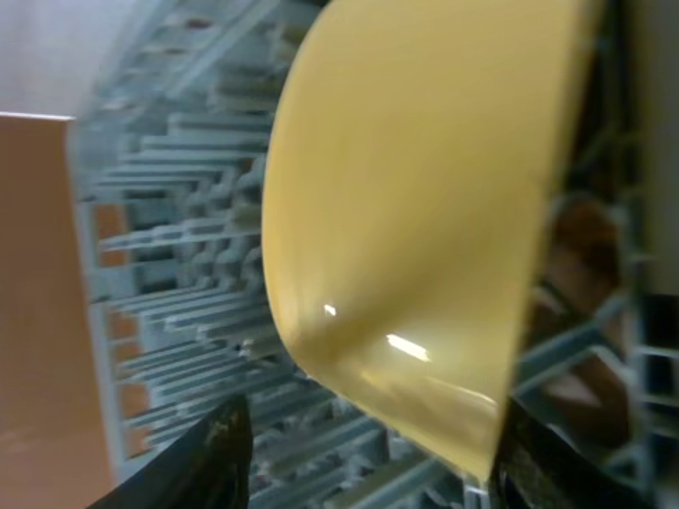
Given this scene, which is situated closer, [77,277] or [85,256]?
[85,256]

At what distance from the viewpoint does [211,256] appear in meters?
0.43

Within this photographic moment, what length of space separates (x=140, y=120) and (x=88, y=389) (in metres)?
0.44

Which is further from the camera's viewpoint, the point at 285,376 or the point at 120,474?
the point at 120,474

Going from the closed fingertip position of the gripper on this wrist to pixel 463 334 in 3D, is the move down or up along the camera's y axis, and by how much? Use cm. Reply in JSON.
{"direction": "up", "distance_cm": 2.0}

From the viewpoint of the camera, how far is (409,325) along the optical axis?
85 mm

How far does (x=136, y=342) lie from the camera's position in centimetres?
46.9

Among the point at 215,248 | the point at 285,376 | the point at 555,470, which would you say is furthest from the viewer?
the point at 215,248

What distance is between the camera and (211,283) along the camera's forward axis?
0.44 meters

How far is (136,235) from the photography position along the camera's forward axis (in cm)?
47.0

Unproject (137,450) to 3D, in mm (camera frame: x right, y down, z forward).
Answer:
(-196, 192, 461)

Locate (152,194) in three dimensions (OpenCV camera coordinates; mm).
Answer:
(-189, -61, 479)

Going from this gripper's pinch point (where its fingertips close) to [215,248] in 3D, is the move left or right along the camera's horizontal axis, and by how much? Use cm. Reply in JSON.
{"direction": "left", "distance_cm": 11.5}

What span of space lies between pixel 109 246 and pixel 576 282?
0.43m

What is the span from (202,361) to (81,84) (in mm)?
355

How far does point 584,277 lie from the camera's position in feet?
0.51

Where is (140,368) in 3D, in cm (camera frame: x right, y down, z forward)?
(-19.7, 11.3, 47.0)

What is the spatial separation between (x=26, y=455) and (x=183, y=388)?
0.964ft

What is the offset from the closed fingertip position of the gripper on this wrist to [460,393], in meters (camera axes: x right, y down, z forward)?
(0.015, -0.009, -0.015)

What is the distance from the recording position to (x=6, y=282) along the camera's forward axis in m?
0.62

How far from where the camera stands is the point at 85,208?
44.7 cm

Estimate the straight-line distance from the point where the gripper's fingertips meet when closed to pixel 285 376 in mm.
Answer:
262

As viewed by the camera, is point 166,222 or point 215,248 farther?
point 166,222

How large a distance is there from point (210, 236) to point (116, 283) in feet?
0.38

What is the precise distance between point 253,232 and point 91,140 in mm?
203

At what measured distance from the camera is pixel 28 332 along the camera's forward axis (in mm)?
625

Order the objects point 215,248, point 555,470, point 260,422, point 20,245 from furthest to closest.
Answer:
point 20,245 → point 215,248 → point 260,422 → point 555,470
